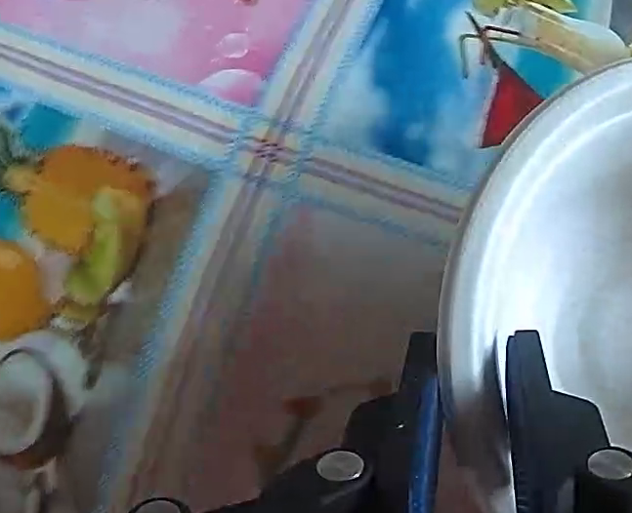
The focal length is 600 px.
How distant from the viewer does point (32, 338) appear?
160 millimetres

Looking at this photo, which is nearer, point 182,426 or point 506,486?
point 506,486

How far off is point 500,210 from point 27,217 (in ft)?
0.452

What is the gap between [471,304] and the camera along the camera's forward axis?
0.108 meters

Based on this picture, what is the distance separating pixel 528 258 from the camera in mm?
131

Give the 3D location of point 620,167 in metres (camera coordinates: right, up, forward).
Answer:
(0.072, 0.021, 0.129)

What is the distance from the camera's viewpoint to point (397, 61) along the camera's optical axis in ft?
0.619

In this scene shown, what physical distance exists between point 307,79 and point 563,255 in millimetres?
98

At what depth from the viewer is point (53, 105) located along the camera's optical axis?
0.181m

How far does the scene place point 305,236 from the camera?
0.171 meters

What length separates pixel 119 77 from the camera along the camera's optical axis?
0.605 ft

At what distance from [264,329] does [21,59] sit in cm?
12.7

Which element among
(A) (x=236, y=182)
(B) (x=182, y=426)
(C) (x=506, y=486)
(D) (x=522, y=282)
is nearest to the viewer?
(C) (x=506, y=486)

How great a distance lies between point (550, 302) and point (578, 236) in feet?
0.059

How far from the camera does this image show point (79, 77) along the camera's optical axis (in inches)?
7.25

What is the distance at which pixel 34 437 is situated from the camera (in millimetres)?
152

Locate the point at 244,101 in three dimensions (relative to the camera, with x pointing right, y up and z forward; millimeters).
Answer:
(-23, 47, 183)

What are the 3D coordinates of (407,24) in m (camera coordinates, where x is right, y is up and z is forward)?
(0.029, 0.079, 0.194)

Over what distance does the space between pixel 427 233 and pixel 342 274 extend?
0.028 m

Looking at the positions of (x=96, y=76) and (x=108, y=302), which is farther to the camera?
(x=96, y=76)

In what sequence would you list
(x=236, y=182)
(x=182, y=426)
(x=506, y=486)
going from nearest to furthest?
(x=506, y=486) < (x=182, y=426) < (x=236, y=182)

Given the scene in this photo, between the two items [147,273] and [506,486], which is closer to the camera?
[506,486]

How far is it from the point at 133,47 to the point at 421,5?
0.333 ft
